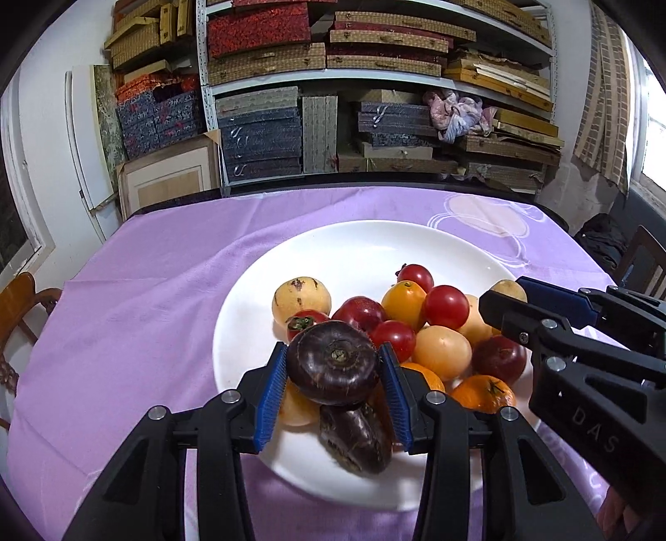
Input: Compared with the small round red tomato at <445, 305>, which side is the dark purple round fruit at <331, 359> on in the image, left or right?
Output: Left
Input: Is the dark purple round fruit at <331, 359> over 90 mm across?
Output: No
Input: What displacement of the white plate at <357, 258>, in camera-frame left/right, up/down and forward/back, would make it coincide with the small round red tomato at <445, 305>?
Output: 46 mm to the right, 39 mm down, 106 mm back
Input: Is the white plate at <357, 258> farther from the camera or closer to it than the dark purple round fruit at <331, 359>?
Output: Farther
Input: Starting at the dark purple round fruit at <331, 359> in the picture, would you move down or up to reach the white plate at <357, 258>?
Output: Up
